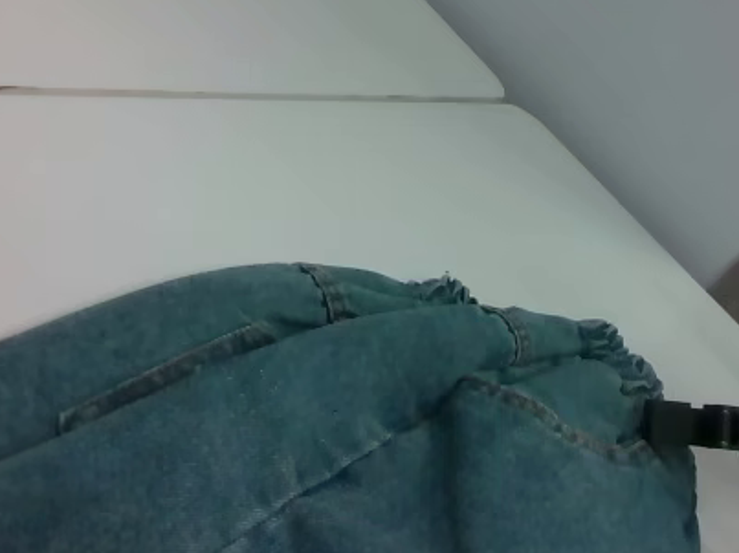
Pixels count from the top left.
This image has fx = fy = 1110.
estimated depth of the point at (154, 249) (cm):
42.1
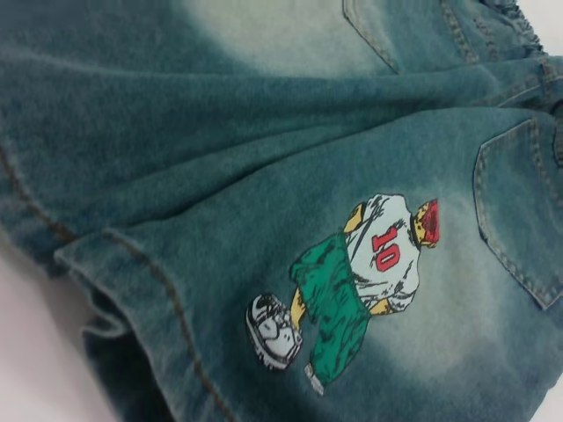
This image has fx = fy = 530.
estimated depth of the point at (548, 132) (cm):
43.7
